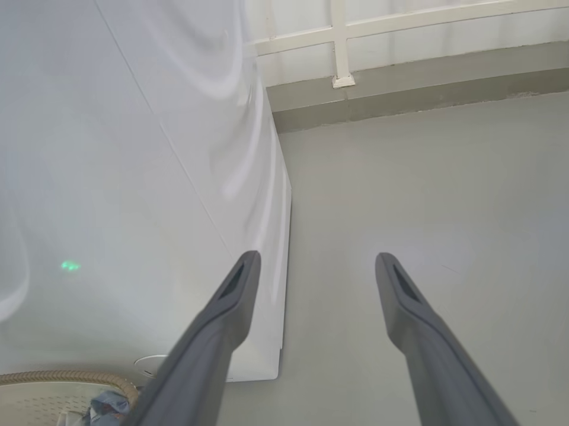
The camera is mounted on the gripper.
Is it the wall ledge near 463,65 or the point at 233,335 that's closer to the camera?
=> Should be the point at 233,335.
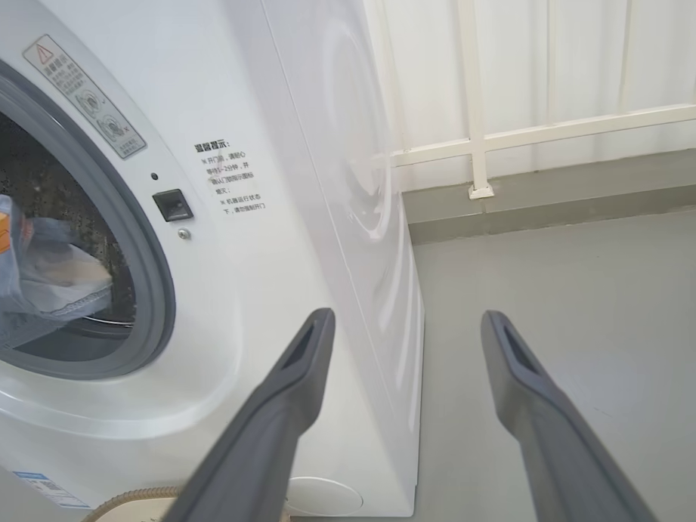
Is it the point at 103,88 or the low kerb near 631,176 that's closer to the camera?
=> Should be the point at 103,88.
